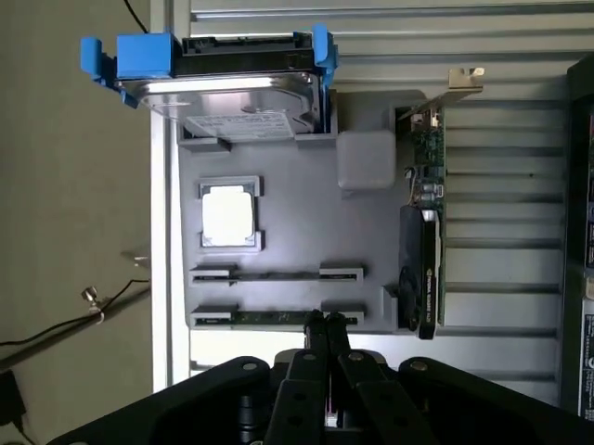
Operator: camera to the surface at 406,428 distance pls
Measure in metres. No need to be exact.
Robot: 0.07
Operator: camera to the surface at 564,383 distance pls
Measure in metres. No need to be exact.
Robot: 0.30
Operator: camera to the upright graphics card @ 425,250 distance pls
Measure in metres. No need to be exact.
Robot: 0.24
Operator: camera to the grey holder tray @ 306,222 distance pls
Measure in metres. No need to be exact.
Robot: 0.32
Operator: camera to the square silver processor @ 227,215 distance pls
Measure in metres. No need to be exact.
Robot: 0.31
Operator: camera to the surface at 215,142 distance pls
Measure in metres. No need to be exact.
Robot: 0.29
